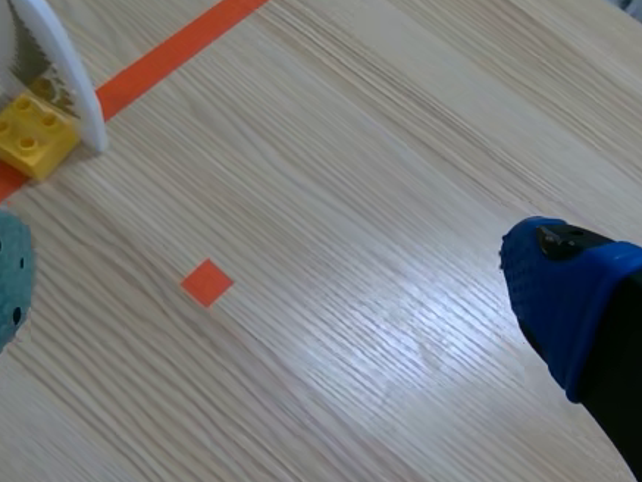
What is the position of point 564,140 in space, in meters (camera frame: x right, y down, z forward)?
(0.172, -0.071, 0.401)

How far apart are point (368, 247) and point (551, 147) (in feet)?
0.530

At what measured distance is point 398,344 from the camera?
316 mm

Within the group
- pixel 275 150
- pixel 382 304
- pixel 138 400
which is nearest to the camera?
pixel 138 400

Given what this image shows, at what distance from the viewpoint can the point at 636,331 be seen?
0.081 metres

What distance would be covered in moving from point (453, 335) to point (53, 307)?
0.211m

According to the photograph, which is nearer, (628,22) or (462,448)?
(462,448)

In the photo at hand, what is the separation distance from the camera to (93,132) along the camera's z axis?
0.980 feet

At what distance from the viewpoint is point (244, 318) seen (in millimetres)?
303

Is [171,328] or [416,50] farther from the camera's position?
[416,50]

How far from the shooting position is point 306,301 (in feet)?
1.030

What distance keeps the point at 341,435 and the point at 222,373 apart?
2.64 inches

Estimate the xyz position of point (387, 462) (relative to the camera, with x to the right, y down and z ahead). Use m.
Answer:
(0.033, 0.111, 0.290)

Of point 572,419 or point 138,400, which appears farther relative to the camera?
point 572,419

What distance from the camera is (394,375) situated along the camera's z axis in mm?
308

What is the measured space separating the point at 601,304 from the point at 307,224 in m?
0.251

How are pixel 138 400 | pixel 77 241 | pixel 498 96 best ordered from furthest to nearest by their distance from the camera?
pixel 498 96
pixel 77 241
pixel 138 400

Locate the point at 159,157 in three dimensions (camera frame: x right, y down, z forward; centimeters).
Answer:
(-9.3, -4.8, 32.8)

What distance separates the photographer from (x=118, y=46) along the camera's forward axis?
352mm

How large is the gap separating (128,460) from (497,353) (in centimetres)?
20.1

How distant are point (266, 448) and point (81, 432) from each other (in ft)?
0.283

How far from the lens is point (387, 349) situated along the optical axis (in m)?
0.314

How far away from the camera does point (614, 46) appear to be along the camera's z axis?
45.3cm
